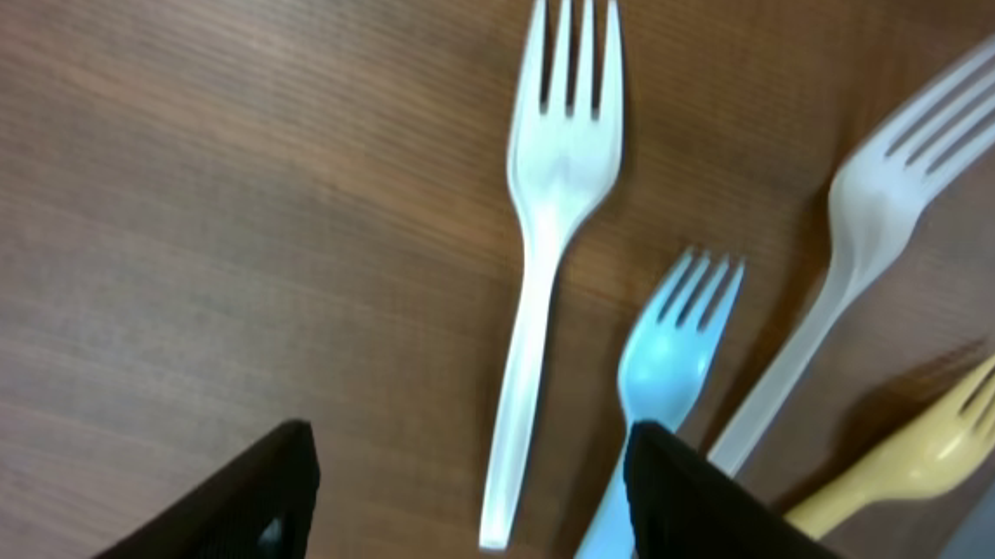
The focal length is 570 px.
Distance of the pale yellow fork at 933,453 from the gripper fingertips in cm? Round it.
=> 15
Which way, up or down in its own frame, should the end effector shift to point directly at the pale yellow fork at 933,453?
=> down
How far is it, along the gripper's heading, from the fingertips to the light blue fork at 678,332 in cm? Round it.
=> 6
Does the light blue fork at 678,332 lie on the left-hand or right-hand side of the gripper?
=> right
